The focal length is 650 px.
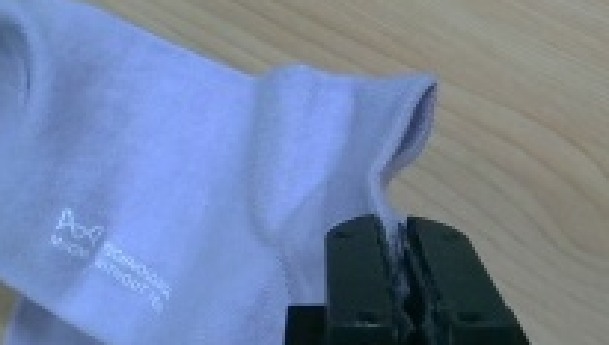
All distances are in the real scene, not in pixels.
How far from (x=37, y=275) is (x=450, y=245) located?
0.124 meters

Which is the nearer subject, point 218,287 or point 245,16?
point 218,287

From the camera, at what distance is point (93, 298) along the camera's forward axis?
0.172m

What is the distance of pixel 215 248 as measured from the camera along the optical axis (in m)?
0.161

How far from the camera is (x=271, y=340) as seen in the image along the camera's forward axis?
0.134 metres

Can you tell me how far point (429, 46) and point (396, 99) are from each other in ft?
0.489

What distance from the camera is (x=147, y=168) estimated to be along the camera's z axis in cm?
17.9

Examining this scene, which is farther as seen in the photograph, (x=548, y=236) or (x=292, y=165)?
(x=548, y=236)

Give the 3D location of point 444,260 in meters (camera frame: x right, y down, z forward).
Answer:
(0.020, 0.012, 0.090)

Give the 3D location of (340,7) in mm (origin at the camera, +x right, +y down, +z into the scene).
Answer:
(16, -71, 288)

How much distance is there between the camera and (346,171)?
0.128 metres

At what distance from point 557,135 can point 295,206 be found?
132 millimetres

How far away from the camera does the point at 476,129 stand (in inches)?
9.32

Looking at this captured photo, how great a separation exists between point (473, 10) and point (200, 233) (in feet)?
0.544

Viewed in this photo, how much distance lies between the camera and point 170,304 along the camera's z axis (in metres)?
0.163

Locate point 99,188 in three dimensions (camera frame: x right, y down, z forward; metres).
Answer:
(-0.056, 0.005, 0.179)

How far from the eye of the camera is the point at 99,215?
0.178 metres

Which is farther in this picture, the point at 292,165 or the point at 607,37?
the point at 607,37

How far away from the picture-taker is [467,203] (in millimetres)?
219

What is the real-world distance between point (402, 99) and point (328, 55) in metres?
0.153

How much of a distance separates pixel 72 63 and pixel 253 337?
0.095m

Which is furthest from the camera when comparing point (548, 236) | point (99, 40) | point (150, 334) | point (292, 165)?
point (548, 236)

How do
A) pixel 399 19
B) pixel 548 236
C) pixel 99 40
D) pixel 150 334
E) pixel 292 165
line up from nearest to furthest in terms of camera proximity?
pixel 292 165 < pixel 150 334 < pixel 99 40 < pixel 548 236 < pixel 399 19
